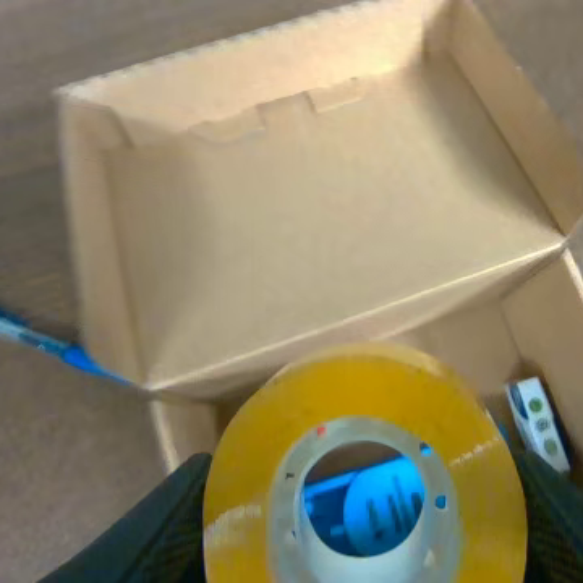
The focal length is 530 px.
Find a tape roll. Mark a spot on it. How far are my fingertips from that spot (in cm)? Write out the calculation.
Where the fingertips would meet: at (364, 478), depth ~ 9.5 cm
Tape roll: at (371, 391), depth ~ 8.1 cm
Ahead = object depth - fingertip depth = 8.1 - 9.5 = -1.4 cm
Right of the fingertips ~ 0.1 cm
Down from the fingertips ~ -1.9 cm
Total distance = sqrt(ahead**2 + right**2 + down**2) = sqrt((-1.4)**2 + 0.1**2 + (-1.9)**2) = 2.4 cm
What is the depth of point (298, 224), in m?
0.245
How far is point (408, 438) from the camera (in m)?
0.082
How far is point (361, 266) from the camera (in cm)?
23.5
